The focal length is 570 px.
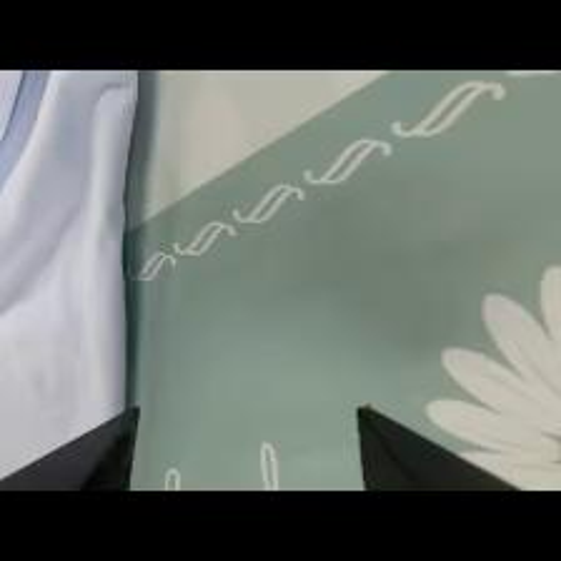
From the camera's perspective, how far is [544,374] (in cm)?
17.9

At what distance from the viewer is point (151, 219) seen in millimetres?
260

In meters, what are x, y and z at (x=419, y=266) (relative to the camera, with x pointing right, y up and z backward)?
(0.059, 0.015, -0.193)

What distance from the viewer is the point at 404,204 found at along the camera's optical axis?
190 mm

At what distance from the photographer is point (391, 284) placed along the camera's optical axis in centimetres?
20.0

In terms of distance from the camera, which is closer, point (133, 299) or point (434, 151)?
point (434, 151)

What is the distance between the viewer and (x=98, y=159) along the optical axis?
0.883 ft

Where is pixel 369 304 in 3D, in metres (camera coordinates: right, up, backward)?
(0.045, 0.003, -0.207)

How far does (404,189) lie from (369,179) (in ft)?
0.042

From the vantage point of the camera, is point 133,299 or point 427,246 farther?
point 133,299

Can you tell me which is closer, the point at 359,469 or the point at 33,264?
the point at 359,469

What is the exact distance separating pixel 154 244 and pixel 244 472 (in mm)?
112

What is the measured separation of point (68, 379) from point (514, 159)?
9.94 inches

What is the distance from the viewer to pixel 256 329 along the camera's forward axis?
24.0 centimetres

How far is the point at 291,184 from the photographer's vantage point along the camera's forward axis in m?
0.213

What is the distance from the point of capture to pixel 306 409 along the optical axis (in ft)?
0.771

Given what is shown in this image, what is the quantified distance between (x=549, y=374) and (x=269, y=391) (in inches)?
4.25

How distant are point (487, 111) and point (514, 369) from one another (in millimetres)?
80

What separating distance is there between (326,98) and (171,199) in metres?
0.083

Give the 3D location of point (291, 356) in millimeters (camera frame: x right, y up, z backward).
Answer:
(20, -18, -233)

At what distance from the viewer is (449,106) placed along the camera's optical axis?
0.175 metres
